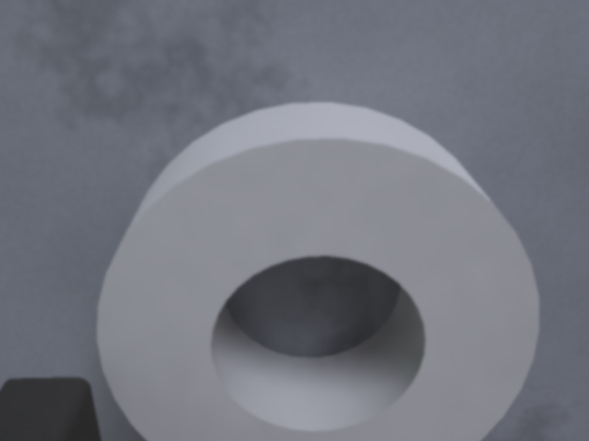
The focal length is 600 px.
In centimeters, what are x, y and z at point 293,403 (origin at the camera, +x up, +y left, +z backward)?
(-3.1, 0.0, -10.0)

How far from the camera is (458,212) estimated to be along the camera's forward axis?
80 millimetres

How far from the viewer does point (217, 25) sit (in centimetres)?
8.7

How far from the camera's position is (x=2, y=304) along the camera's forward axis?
0.347 feet

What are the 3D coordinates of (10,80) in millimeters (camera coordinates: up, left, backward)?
(21, 43, -90)

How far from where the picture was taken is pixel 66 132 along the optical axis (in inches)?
3.67

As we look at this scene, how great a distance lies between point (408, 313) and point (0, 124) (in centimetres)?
7.2

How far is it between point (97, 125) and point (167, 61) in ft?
0.050

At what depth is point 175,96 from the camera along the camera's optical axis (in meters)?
0.091

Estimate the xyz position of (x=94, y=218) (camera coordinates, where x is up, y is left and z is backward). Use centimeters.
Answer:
(0.0, 3.3, -9.9)

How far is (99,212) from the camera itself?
9.9 cm

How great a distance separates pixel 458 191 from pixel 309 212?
0.065ft

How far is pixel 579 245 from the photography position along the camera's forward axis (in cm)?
10.4

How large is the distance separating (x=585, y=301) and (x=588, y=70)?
42 mm

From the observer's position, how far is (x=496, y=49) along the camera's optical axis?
90mm

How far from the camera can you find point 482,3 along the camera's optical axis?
0.087 m
